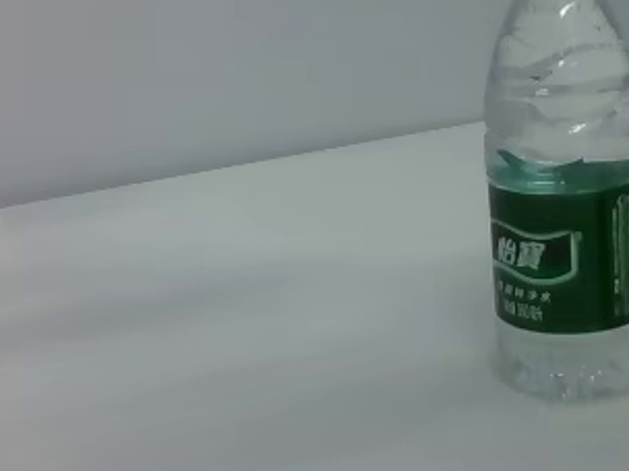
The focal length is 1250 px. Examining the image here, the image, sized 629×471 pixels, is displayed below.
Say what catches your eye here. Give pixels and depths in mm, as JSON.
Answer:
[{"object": "bottle", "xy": [570, 195], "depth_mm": 436}]

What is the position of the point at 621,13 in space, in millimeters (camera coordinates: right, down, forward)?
(207, -150, 826)

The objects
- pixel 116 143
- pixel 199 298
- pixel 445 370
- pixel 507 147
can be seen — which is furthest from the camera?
pixel 116 143

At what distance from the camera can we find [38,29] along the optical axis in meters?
0.832

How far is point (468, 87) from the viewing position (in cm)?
94.6

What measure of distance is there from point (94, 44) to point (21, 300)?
25.6 cm

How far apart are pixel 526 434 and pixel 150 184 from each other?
458 millimetres

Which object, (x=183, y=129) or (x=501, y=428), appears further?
(x=183, y=129)

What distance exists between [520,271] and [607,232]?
1.39 inches

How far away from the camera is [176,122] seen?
0.878 metres

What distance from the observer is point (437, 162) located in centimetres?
84.3

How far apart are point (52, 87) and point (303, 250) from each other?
0.837 feet

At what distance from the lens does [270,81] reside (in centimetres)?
89.3

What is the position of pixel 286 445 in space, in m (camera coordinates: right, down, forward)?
(-0.010, 0.076, 0.458)

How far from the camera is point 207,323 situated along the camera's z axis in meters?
0.587

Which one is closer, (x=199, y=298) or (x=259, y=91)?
(x=199, y=298)

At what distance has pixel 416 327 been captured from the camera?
1.818 ft

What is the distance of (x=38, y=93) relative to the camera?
0.843m
